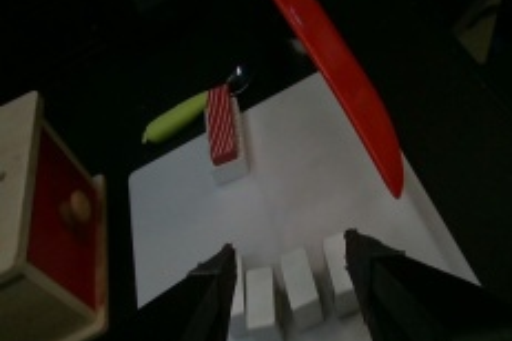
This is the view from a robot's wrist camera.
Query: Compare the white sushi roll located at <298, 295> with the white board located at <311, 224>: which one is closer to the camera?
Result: The white sushi roll.
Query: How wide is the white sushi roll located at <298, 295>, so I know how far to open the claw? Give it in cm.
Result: 2.2 cm.
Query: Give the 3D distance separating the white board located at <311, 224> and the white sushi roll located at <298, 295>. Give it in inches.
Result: 3.1 in.
